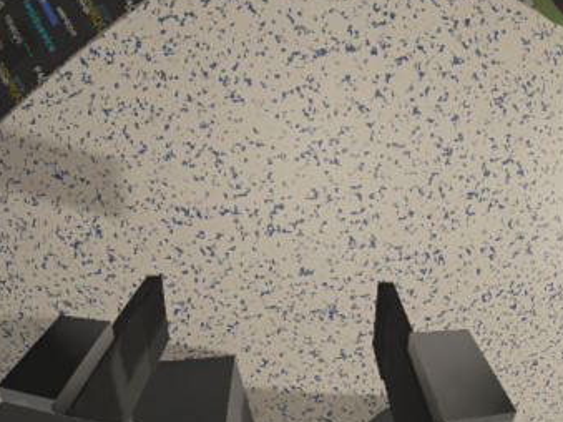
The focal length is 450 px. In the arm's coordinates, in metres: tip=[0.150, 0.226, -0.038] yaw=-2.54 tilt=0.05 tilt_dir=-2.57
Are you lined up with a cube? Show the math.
Cube: pixel (196, 399)
Going straight down, the gripper lands at: (271, 244)
Offset right in the image ≈ -0.033 m
Offset up in the image ≈ -0.061 m
Image right, in the arm's axes = (cos(yaw), sin(yaw)) = (cos(-2.54), sin(-2.54)) = (-0.824, -0.566)
Image up, in the arm's axes = (-sin(yaw), cos(yaw)) = (0.566, -0.824)
Move = offset right * image right + offset up * image up = -0.033 * (-0.824, -0.566) + (-0.061) * (0.566, -0.824) = (-0.007, 0.069) m
New position = tip + move = (0.150, 0.226) + (-0.007, 0.069) = (0.143, 0.295) m
Length of the move = sqrt((-0.007)^2 + 0.069^2) = 0.069 m
Lined up (within 0.02 m)? 0.069 >= 0.02, so no
